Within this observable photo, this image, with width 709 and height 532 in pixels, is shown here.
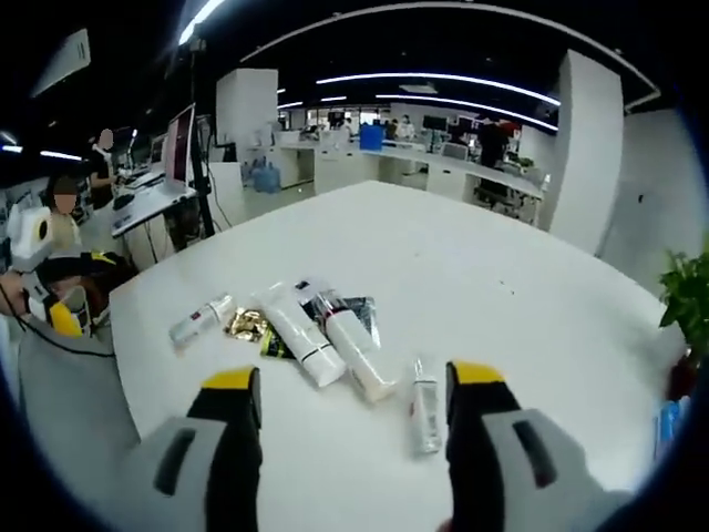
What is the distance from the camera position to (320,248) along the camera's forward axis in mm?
513

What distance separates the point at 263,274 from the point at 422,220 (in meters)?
0.49

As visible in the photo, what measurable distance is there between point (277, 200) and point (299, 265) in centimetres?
299.2

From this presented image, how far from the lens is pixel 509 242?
59.2 cm

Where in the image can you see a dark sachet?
[359, 311]

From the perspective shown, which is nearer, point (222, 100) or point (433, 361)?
point (433, 361)

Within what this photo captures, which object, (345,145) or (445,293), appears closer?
(445,293)

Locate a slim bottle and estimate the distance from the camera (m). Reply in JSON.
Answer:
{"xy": [425, 402], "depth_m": 0.198}

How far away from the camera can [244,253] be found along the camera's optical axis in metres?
0.49

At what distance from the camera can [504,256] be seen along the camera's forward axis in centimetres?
51.4

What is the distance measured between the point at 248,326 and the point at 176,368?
0.13 meters

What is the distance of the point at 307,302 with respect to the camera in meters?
0.36

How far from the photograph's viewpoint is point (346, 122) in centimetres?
467.3

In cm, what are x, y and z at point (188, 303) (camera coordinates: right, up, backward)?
(-29.5, -6.9, -33.9)

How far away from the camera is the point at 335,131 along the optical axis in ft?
8.93

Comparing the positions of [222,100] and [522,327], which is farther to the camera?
[222,100]

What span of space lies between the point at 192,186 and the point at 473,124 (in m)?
4.94

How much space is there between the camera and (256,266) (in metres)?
0.44

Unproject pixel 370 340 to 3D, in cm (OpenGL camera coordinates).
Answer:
(2.1, -8.8, -25.9)
